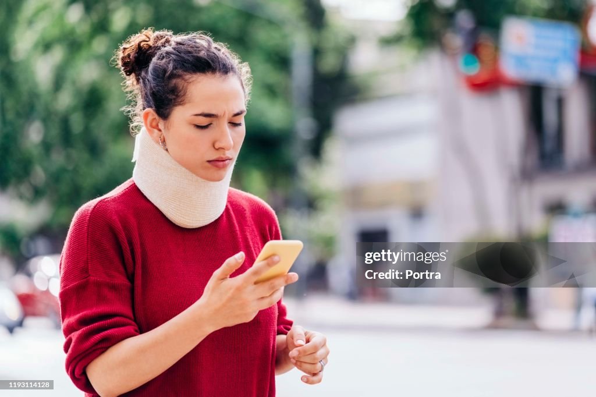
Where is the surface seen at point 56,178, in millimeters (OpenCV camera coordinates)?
(-4955, -399, 17453)

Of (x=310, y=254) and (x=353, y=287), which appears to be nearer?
(x=353, y=287)

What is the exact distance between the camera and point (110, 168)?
17625mm

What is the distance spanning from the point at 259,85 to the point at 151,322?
1851 cm

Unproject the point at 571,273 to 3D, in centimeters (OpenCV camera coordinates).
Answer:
(486, 134, 1512)

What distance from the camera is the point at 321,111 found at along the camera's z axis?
29.3m

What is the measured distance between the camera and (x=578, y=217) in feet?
52.7

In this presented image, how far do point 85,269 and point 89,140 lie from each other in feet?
54.2

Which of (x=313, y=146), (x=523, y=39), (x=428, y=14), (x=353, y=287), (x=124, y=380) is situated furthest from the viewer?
(x=313, y=146)

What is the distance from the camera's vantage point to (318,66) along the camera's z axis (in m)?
29.7

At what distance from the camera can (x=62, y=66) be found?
16906 mm

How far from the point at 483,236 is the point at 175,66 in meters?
14.6

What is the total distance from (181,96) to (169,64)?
0.27ft

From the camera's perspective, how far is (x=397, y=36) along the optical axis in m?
17.0

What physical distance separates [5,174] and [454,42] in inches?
378

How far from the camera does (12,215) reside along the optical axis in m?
24.7

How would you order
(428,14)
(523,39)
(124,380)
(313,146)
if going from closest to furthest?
(124,380), (523,39), (428,14), (313,146)

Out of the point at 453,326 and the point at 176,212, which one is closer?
the point at 176,212

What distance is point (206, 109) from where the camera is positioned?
5.71 feet

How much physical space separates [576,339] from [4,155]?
36.2ft

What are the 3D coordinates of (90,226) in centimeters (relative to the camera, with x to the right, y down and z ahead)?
(-41, 5, 169)

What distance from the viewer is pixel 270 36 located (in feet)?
65.3

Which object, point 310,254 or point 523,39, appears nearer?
point 523,39
